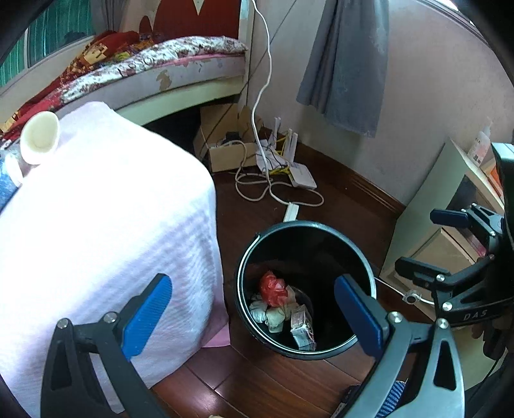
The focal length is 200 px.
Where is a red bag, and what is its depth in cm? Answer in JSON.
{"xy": [273, 292], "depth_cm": 42.0}
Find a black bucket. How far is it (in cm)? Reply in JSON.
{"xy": [305, 253], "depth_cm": 41.9}
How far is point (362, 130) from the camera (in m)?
0.50
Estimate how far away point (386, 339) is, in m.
0.06
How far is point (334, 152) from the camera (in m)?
0.80
